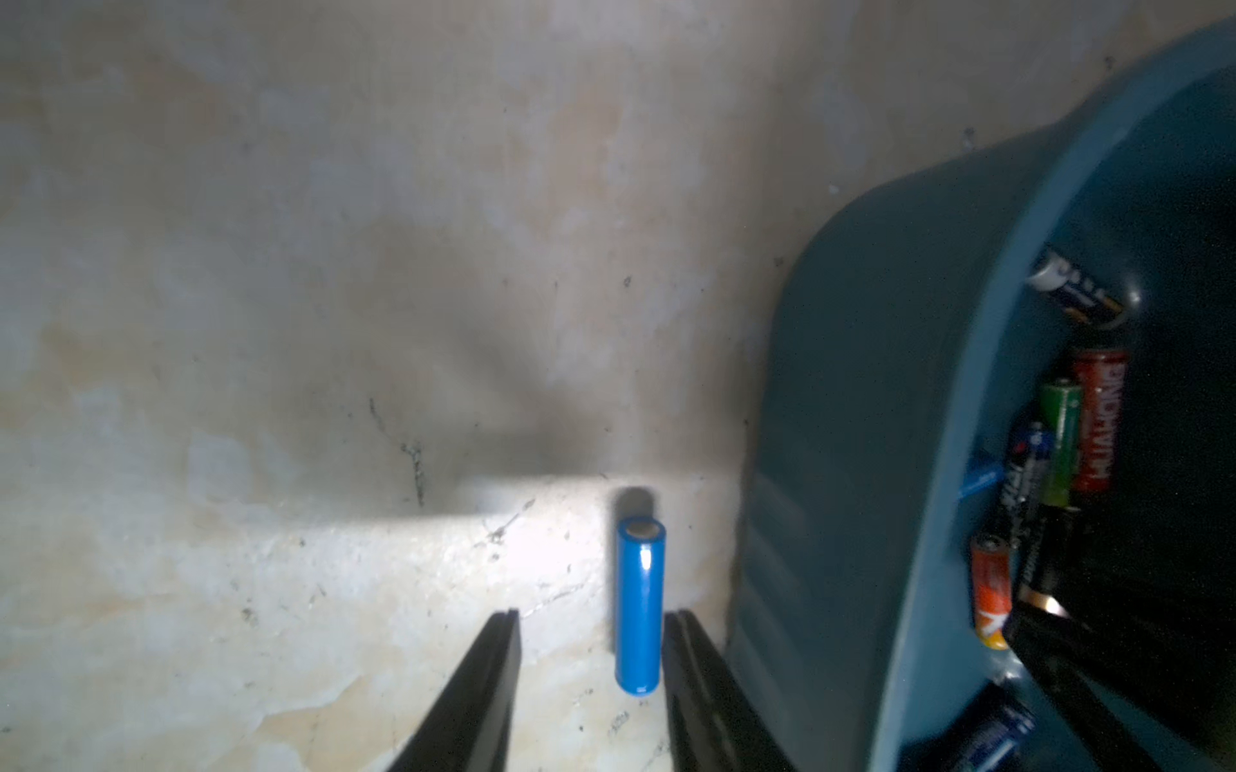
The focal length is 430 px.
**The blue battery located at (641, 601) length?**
51 millimetres.

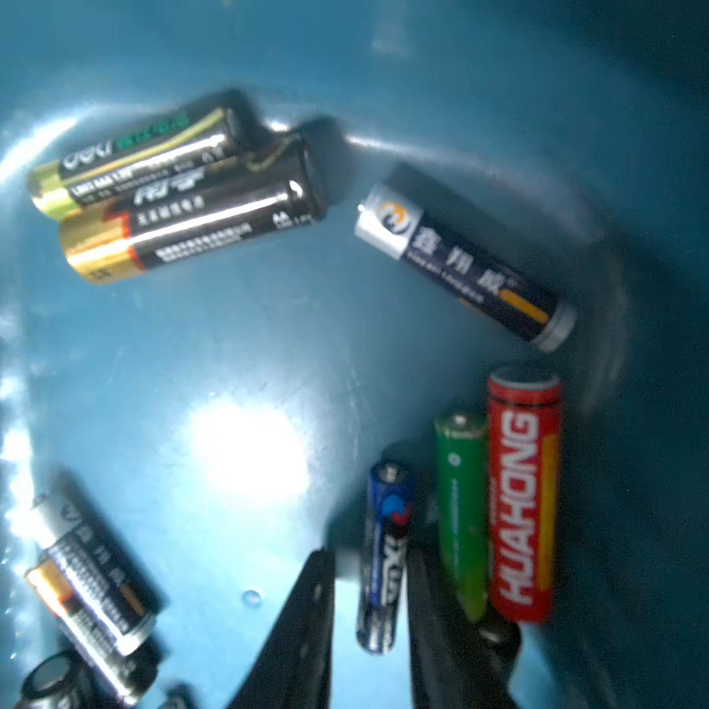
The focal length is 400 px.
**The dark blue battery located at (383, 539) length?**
44 millimetres.

